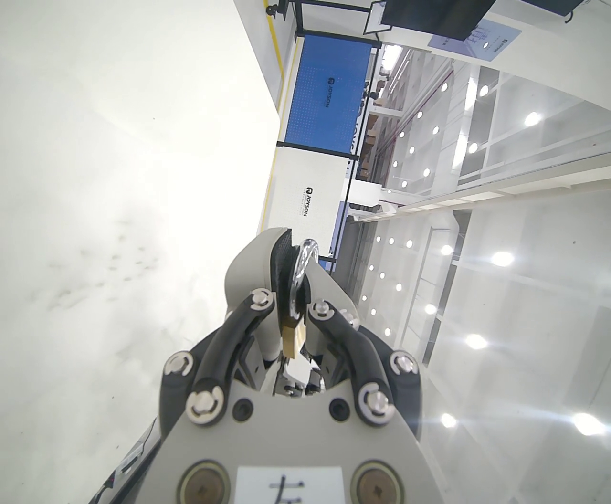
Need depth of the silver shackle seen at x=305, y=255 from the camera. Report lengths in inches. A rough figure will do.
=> roughly 5 in
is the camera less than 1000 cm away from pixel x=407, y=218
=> yep
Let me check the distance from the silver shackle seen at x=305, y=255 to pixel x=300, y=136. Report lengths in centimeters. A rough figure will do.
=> roughly 306 cm
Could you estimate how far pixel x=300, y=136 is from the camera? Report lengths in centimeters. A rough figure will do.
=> roughly 282 cm
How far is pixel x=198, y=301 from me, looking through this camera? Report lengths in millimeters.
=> roughly 389 mm
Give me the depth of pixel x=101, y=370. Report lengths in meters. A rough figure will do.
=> roughly 0.21 m
